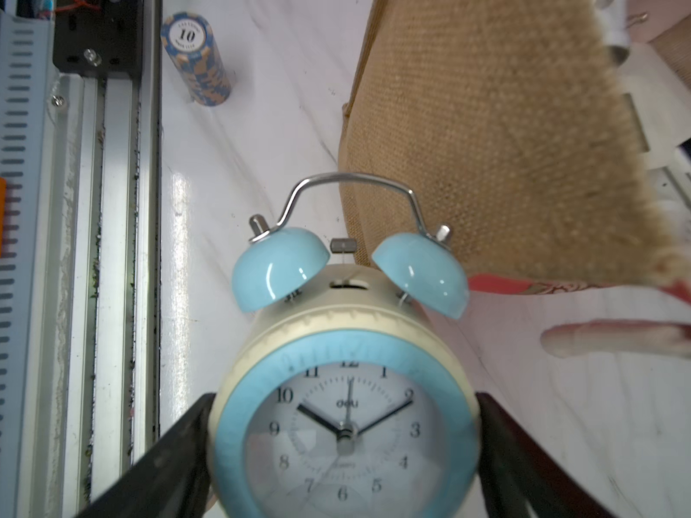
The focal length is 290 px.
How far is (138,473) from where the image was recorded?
0.07m

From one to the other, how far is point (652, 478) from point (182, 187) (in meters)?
0.57

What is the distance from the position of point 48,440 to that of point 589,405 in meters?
0.51

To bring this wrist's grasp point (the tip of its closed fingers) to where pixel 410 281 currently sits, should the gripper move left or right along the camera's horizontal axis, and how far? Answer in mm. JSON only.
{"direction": "right", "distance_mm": 21}

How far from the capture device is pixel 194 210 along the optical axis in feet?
0.90

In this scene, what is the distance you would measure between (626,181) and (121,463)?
1.149ft

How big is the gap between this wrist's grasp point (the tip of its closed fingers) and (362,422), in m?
0.007

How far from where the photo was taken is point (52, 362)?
0.24 metres

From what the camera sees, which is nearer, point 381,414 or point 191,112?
point 381,414

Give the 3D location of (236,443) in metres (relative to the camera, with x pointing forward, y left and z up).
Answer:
(0.088, 0.032, -0.051)

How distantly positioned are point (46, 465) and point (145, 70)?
1.096ft

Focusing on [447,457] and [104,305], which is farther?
[104,305]

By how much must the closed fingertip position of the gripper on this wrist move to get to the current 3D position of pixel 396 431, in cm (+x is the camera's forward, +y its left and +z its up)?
(0.1, -1.7, -0.6)

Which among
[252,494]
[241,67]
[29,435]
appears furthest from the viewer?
[241,67]

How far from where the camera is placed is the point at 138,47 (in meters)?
0.28

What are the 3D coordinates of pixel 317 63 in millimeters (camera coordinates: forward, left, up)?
(313, 31, 202)

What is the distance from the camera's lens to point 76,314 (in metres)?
0.25

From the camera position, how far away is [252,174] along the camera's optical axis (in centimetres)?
28.7

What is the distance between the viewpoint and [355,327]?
83mm

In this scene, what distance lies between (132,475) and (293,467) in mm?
47

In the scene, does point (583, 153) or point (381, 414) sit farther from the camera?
point (381, 414)

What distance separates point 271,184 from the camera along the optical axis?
0.950 ft

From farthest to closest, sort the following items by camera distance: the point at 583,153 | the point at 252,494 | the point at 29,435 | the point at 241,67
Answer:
the point at 241,67 > the point at 29,435 > the point at 252,494 > the point at 583,153

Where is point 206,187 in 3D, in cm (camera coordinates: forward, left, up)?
(27.9, 13.5, 6.6)

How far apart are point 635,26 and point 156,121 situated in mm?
421

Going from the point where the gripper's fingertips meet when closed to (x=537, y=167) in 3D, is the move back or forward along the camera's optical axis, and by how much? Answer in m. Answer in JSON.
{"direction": "back", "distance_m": 0.019}

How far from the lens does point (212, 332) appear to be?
10.44 inches
